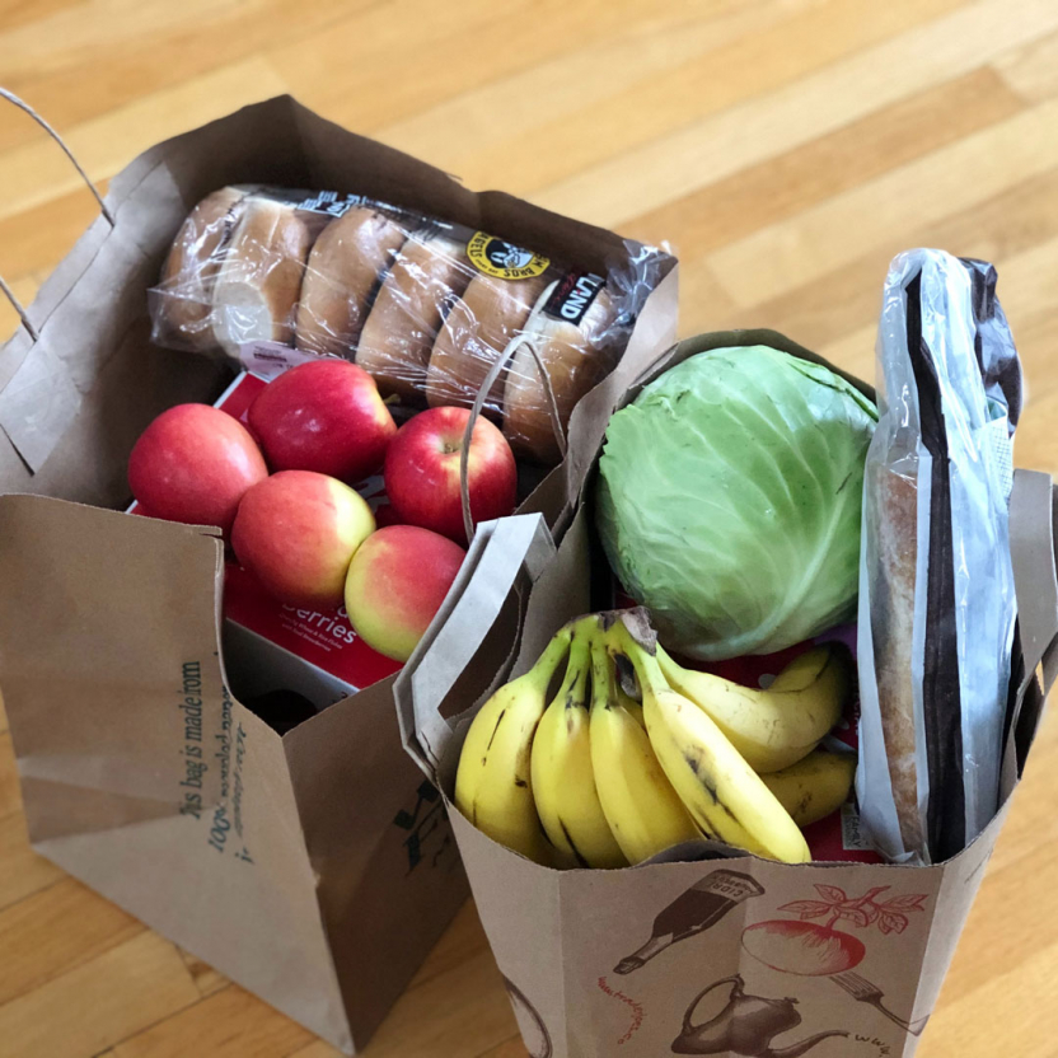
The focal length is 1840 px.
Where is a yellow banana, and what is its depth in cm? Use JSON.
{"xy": [572, 772], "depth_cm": 86.8}
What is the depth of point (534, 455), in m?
1.084
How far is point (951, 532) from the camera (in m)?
0.880
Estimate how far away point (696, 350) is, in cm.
102.8
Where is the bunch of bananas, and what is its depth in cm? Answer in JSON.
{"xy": [650, 750], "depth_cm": 86.4}
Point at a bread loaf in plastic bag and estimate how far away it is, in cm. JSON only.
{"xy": [402, 304], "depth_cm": 109.3}
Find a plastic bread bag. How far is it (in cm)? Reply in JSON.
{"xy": [937, 560], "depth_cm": 88.0}
